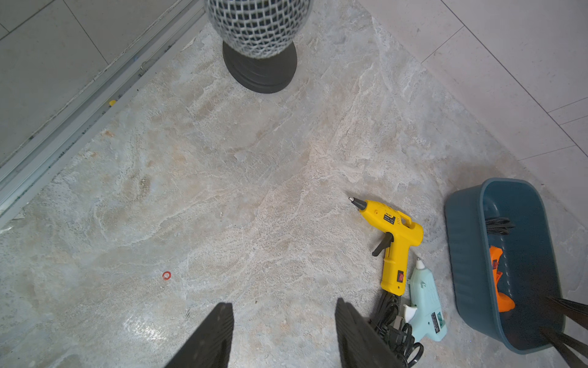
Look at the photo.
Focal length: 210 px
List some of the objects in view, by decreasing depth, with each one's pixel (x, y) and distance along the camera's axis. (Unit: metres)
- blue plastic bin: [527, 264]; 0.376 m
- yellow glue gun: [401, 233]; 0.313 m
- light blue glue gun: [425, 316]; 0.305 m

